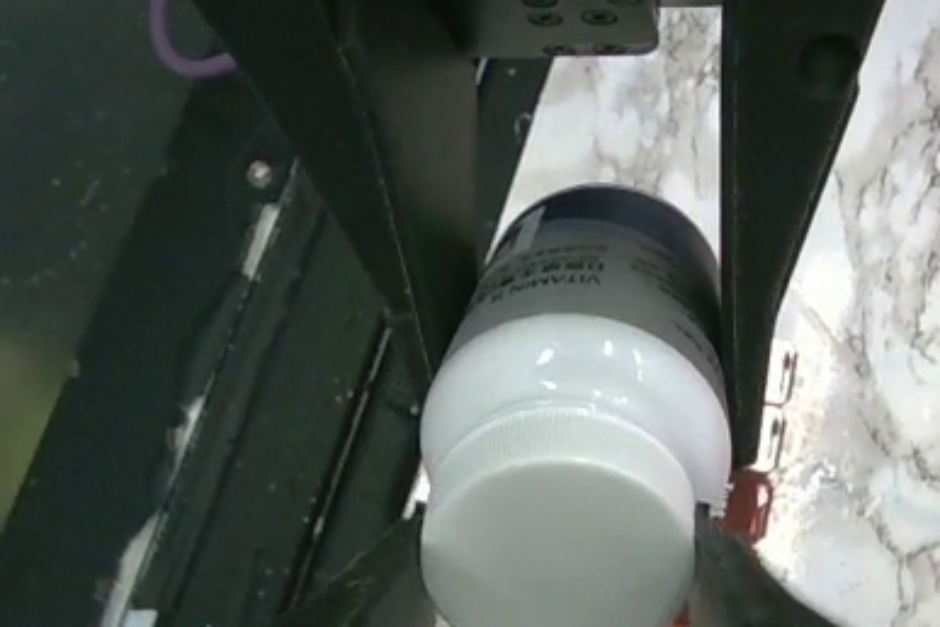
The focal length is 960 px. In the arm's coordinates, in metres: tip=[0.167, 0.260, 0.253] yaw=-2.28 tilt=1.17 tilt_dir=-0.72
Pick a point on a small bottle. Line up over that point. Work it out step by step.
Small bottle: pixel (576, 426)
Going straight down, the gripper lands at: (562, 546)
Gap right in the image: about 0.002 m
Gap up in the image: about 0.011 m
Image right, in the arm's axes = (cos(yaw), sin(yaw)) = (cos(-2.28), sin(-2.28)) = (-0.651, -0.759)
Image up, in the arm's axes = (-sin(yaw), cos(yaw)) = (0.759, -0.651)
Move = gap right * image right + gap up * image up = 0.002 * (-0.651, -0.759) + 0.011 * (0.759, -0.651) = (0.007, -0.009) m
New position = tip + move = (0.167, 0.260) + (0.007, -0.009) = (0.174, 0.251) m
Length of the move = sqrt(0.007^2 + (-0.009)^2) = 0.011 m
Lined up already (within 0.02 m)? 0.011 < 0.02, so yes
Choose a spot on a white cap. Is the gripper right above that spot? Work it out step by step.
White cap: pixel (559, 506)
Going straight down, the gripper lands at: (562, 546)
Gap right in the image: about 0.000 m
Gap up in the image: about 0.001 m
Image right, in the arm's axes = (cos(yaw), sin(yaw)) = (cos(-2.28), sin(-2.28)) = (-0.651, -0.759)
Image up, in the arm's axes = (-sin(yaw), cos(yaw)) = (0.759, -0.651)
Move = gap right * image right + gap up * image up = 0.000 * (-0.651, -0.759) + 0.001 * (0.759, -0.651) = (0.001, -0.001) m
New position = tip + move = (0.167, 0.260) + (0.001, -0.001) = (0.168, 0.259) m
Length of the move = sqrt(0.001^2 + (-0.001)^2) = 0.001 m
Lined up (within 0.02 m)? 0.001 < 0.02, so yes
